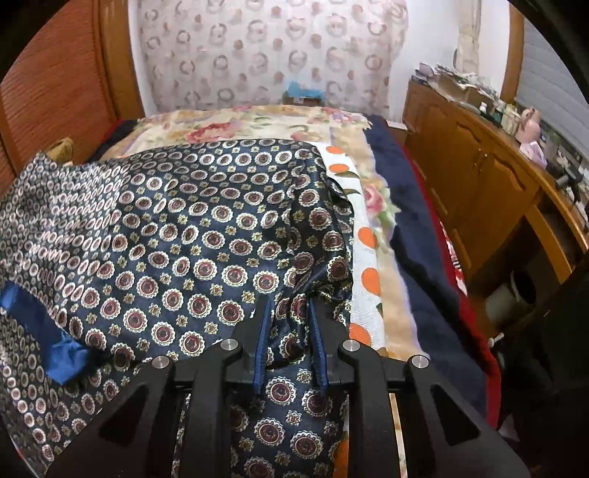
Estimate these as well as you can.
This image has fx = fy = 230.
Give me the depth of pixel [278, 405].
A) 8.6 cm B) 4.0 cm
A) 8.6 cm
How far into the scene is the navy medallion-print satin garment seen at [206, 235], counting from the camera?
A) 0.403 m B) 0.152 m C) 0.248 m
B) 0.152 m
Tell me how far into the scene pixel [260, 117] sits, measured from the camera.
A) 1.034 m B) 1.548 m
A) 1.034 m
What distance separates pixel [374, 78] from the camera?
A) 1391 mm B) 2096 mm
A) 1391 mm
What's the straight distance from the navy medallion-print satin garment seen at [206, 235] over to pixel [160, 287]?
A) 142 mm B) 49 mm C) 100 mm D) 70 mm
B) 49 mm
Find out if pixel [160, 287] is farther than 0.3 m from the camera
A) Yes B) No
B) No
